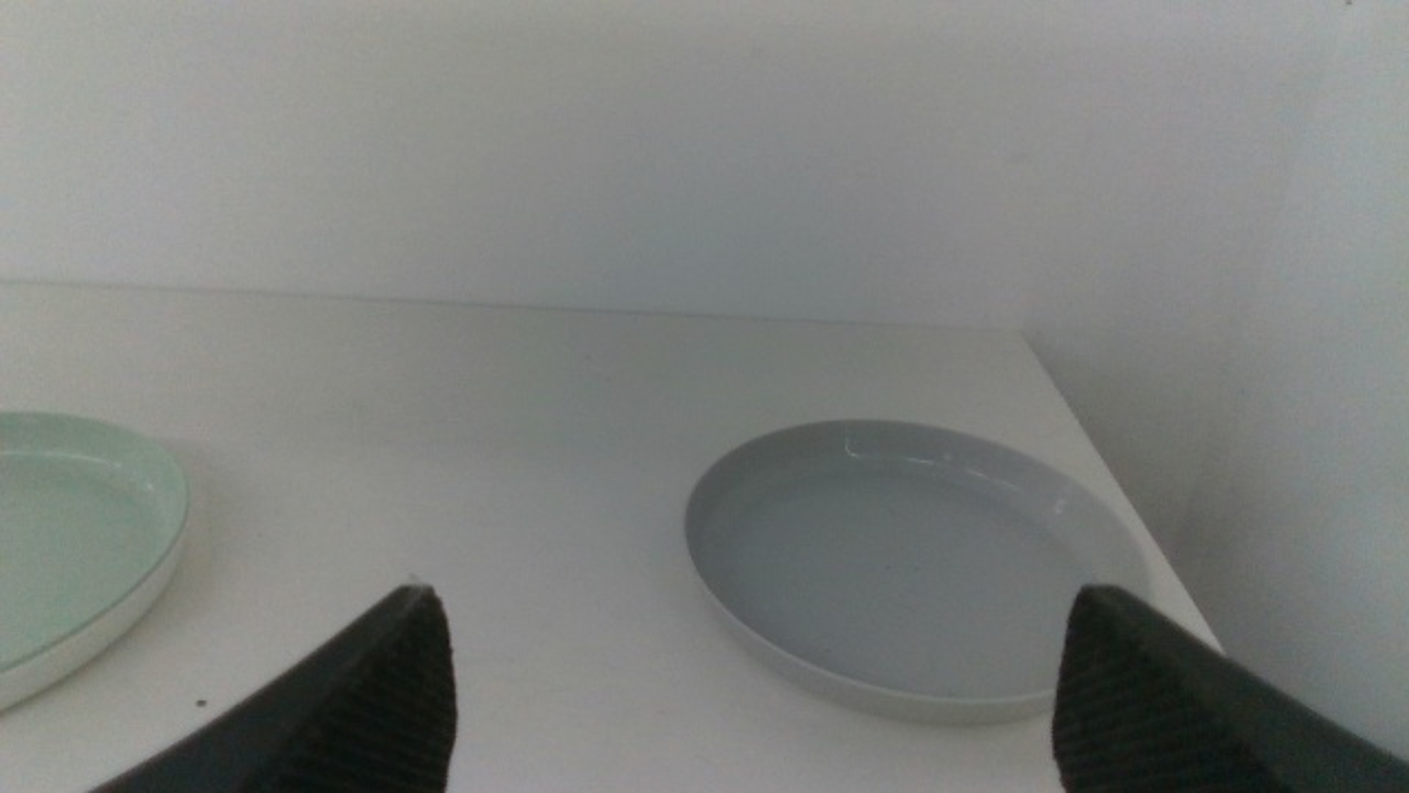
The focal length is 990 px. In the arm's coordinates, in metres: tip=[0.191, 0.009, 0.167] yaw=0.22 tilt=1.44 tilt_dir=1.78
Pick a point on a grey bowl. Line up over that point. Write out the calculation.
Grey bowl: pixel (914, 560)
Going straight down, the gripper lands: below the image
Offset right in the image: about 0.093 m
Offset up in the image: about 0.245 m
Image right, in the arm's axes = (cos(yaw), sin(yaw)) = (cos(0.22), sin(0.22)) = (0.976, 0.218)
Image up, in the arm's axes = (-sin(yaw), cos(yaw)) = (-0.218, 0.976)
Move = offset right * image right + offset up * image up = 0.093 * (0.976, 0.218) + 0.245 * (-0.218, 0.976) = (0.037, 0.259) m
New position = tip + move = (0.191, 0.009) + (0.037, 0.259) = (0.228, 0.268) m
Length of the move = sqrt(0.037^2 + 0.259^2) = 0.262 m
Lined up before the move (within 0.02 m)? 0.262 >= 0.02, so no
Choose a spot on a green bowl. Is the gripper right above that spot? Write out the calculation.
Green bowl: pixel (64, 540)
Going straight down, the gripper lands: below the image
Offset right in the image: about -0.244 m
Offset up in the image: about 0.228 m
Image right, in the arm's axes = (cos(yaw), sin(yaw)) = (cos(0.22), sin(0.22)) = (0.976, 0.218)
Image up, in the arm's axes = (-sin(yaw), cos(yaw)) = (-0.218, 0.976)
Move = offset right * image right + offset up * image up = -0.244 * (0.976, 0.218) + 0.228 * (-0.218, 0.976) = (-0.288, 0.169) m
New position = tip + move = (0.191, 0.009) + (-0.288, 0.169) = (-0.097, 0.178) m
Length of the move = sqrt((-0.288)^2 + 0.169^2) = 0.334 m
Lined up (within 0.02 m)? 0.334 >= 0.02, so no
